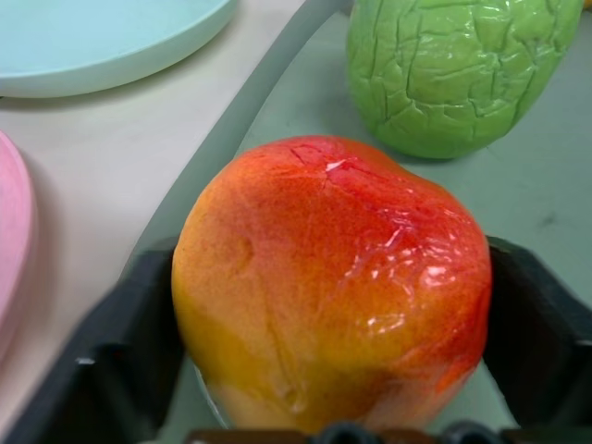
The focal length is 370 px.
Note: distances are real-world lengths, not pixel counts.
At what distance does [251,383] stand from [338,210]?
0.03m

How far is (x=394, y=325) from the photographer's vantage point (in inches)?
2.38

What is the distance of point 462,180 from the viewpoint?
0.442 feet

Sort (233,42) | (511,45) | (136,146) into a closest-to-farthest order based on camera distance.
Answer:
(511,45)
(136,146)
(233,42)

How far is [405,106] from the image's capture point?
0.11 meters

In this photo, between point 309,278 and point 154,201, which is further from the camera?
point 154,201

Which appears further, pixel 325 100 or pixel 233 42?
pixel 233 42

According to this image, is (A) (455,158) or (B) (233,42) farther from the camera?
(B) (233,42)

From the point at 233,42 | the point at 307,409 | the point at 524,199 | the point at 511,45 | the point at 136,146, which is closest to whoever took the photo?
the point at 307,409

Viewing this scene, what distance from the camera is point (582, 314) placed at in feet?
0.20

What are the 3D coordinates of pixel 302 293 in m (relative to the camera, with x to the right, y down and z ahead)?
(0.001, 0.012, 0.062)

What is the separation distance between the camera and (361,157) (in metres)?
0.08

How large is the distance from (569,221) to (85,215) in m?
0.17

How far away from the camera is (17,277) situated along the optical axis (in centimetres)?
11.3

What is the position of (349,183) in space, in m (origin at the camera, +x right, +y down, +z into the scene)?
(0.010, -0.008, 0.071)

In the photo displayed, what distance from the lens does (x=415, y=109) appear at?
0.11m

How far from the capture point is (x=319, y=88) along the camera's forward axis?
171 mm

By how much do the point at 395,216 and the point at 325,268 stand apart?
17 mm

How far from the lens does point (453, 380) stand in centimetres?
6.7

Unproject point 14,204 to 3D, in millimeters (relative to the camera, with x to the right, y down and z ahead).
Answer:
(-97, -6, 126)

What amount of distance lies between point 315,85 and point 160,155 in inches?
3.07

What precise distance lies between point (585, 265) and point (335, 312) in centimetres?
10.2

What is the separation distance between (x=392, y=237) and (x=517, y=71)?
76mm
